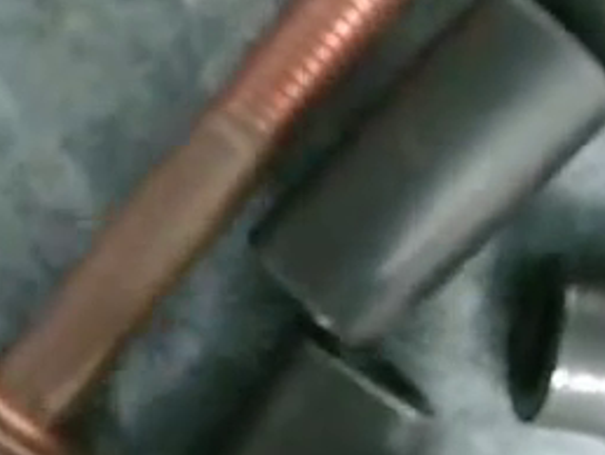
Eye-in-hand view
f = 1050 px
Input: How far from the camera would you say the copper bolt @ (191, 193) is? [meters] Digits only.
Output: 0.097
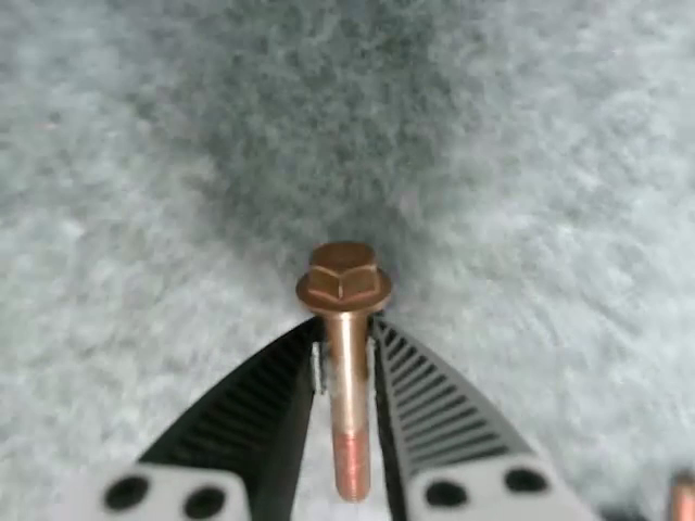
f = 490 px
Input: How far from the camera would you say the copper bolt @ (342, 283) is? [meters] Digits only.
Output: 0.113
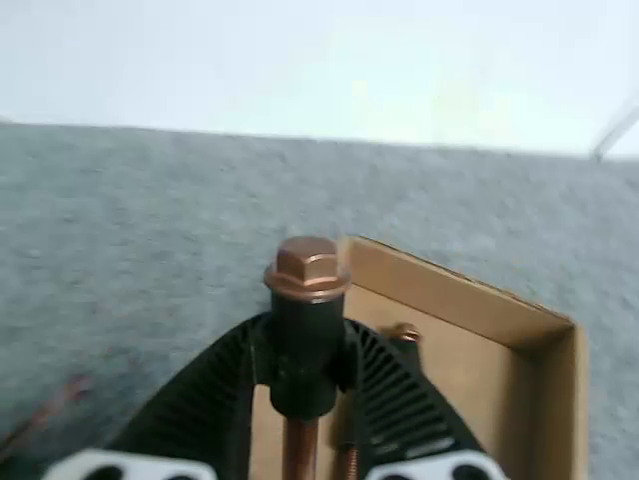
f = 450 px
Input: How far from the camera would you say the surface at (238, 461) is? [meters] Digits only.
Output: 0.081
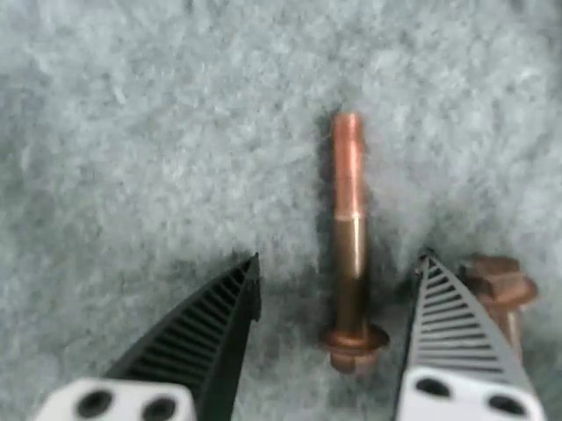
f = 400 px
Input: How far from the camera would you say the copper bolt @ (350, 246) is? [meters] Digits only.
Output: 0.116
